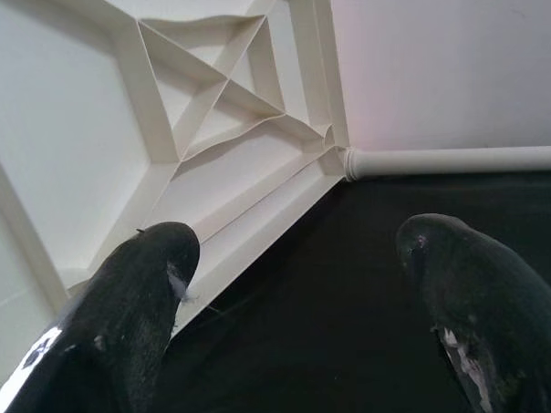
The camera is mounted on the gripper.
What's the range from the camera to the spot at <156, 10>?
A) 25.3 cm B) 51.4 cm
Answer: A
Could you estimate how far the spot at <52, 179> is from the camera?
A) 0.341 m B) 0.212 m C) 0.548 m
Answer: B
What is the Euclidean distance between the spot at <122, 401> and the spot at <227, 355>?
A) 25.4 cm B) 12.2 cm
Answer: A
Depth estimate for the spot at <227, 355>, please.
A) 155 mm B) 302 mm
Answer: B
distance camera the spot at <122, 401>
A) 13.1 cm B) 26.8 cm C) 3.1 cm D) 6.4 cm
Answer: D
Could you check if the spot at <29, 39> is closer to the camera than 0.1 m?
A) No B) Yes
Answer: A
